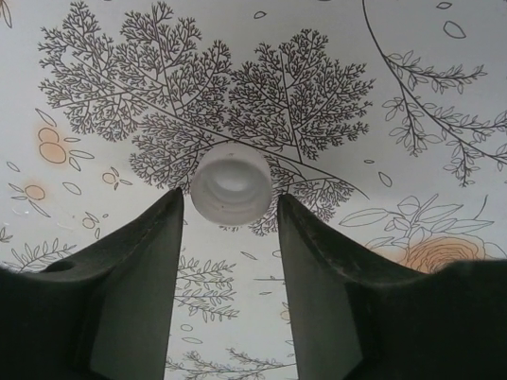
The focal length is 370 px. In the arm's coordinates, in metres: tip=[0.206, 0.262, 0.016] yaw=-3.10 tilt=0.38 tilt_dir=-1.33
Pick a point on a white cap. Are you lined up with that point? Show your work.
White cap: at (230, 183)
Spot straight below the gripper: (230, 199)
Error right in the picture ~ 0.000 m
Error up in the picture ~ 0.007 m
Picture right, in the arm's axes = (cos(yaw), sin(yaw)) = (cos(-3.10), sin(-3.10)) = (-0.999, -0.042)
Picture up, in the arm's axes = (-sin(yaw), cos(yaw)) = (0.042, -0.999)
Move = error right * picture right + error up * picture up = 0.000 * (-0.999, -0.042) + 0.007 * (0.042, -0.999) = (0.000, -0.007) m
Target = tip + move = (0.206, 0.262) + (0.000, -0.007) = (0.206, 0.255) m
Distance to move = sqrt(0.000**2 + (-0.007)**2) = 0.007 m
Lined up (within 0.02 m)? 0.007 < 0.02, so yes
